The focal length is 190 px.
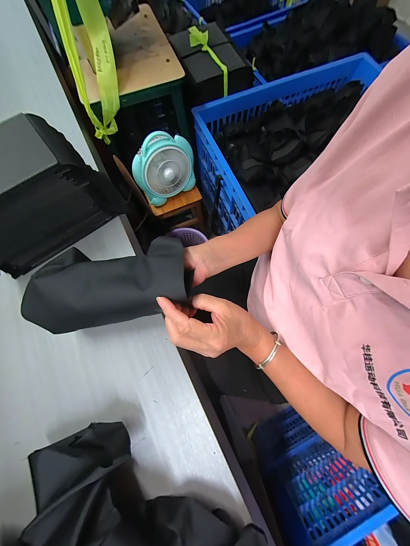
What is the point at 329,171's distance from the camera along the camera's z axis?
220 millimetres

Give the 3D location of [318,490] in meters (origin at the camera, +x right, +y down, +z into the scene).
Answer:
(0.306, 0.589, 0.526)

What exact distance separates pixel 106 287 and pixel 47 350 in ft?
0.861

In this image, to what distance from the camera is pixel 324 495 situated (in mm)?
500

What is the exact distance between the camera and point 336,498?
0.484 m

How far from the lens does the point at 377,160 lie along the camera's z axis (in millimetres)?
176

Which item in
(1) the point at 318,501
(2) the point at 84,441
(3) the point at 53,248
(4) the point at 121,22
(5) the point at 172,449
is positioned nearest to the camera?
(2) the point at 84,441

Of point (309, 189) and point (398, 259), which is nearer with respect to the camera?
point (398, 259)

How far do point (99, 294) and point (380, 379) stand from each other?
327 millimetres

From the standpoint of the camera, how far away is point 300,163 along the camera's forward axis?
786 mm

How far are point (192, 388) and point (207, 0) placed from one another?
2.203 metres

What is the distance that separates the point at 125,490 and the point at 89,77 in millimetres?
1059

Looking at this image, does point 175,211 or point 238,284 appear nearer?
point 238,284

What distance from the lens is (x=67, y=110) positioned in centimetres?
59.0

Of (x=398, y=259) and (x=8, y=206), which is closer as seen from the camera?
(x=398, y=259)

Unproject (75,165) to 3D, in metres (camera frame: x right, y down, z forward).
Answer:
(-0.230, -0.191, 0.347)

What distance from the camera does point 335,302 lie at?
0.233 meters

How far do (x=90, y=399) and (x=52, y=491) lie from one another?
4.59 inches

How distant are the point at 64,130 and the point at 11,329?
1.883 feet

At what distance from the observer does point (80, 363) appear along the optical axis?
39.0 centimetres

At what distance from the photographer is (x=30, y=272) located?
0.452m

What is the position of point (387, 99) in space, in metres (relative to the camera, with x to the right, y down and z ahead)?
(0.154, -0.147, 0.165)

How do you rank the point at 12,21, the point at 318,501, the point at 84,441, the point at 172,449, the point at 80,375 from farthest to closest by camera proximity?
the point at 12,21 > the point at 318,501 > the point at 80,375 > the point at 172,449 > the point at 84,441
